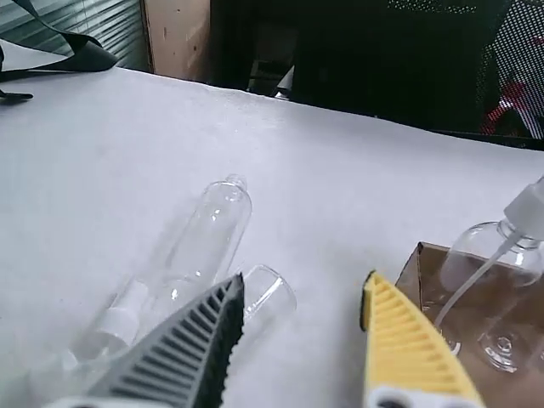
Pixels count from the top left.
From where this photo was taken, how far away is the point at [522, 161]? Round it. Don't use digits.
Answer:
Forty-four centimetres
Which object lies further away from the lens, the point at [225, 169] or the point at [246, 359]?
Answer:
The point at [225, 169]
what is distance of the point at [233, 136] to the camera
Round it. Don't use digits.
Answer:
Forty centimetres
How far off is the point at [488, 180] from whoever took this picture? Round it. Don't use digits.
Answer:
Forty centimetres
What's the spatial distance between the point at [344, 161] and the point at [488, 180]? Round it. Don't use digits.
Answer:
Fifteen centimetres
